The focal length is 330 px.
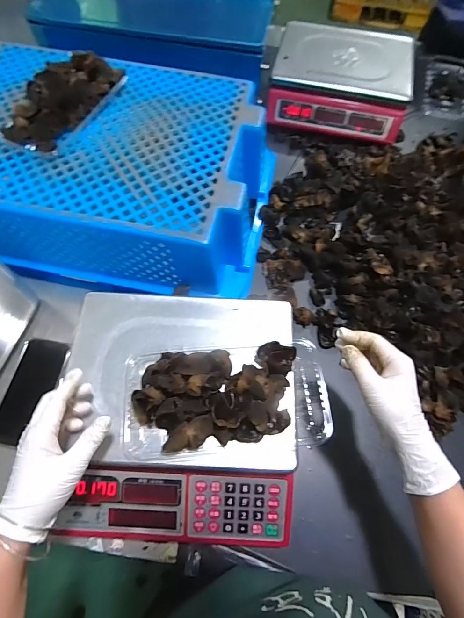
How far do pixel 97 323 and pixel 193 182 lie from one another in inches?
9.56

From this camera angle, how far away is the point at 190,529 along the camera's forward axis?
15.84 inches

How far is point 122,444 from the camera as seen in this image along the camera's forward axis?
375 mm

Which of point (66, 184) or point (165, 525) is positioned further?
point (66, 184)

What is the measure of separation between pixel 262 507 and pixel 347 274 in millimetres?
384

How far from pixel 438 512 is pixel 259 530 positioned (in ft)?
0.664

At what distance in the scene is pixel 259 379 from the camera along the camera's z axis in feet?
1.287

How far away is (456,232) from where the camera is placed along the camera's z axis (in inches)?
21.78

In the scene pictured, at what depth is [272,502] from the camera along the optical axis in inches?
15.82

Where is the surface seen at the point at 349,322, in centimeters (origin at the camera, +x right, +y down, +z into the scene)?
(20.2, 2.4, 56.7)

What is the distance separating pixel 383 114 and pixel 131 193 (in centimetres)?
57.9

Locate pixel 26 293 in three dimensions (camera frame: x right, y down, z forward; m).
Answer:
(-0.344, -0.025, 0.550)

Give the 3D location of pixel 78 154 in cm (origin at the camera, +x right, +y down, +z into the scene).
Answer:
(-23.5, -23.7, 50.5)

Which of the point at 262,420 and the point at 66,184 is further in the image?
the point at 66,184

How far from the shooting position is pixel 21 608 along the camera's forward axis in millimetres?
286

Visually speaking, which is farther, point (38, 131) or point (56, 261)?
point (56, 261)

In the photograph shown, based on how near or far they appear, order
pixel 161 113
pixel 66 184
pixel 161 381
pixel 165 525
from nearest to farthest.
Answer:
pixel 161 381
pixel 165 525
pixel 66 184
pixel 161 113

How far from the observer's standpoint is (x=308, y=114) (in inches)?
28.76

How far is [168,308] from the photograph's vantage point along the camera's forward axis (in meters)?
0.461

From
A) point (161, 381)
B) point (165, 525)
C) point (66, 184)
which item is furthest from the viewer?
point (66, 184)

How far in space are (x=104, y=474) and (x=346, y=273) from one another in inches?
18.62

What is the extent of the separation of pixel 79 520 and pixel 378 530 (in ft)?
1.284

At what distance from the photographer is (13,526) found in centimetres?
27.5
